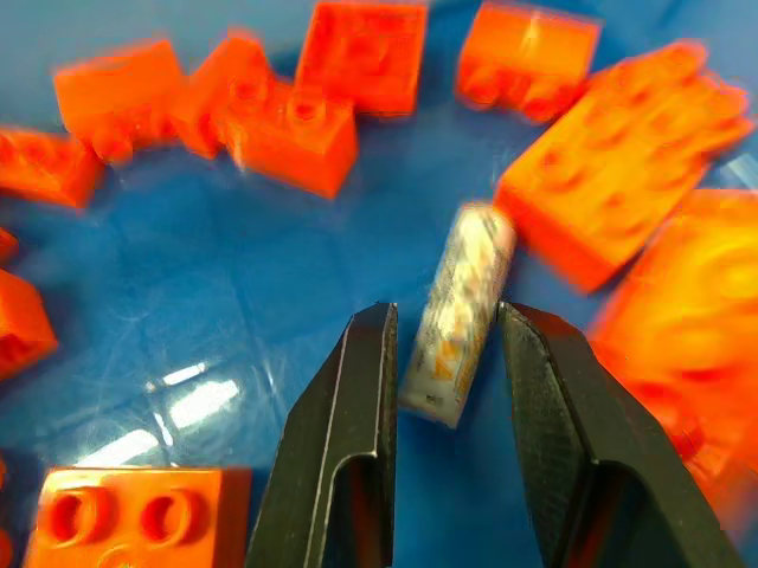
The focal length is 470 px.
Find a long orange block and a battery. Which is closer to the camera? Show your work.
Long orange block: pixel (174, 517), depth ≈ 8.3 cm
Battery: pixel (477, 255), depth ≈ 10.7 cm
Depths: 8.3 < 10.7
Closer: long orange block
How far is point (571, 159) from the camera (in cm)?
11.2
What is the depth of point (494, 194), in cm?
12.9
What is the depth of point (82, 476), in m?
0.085
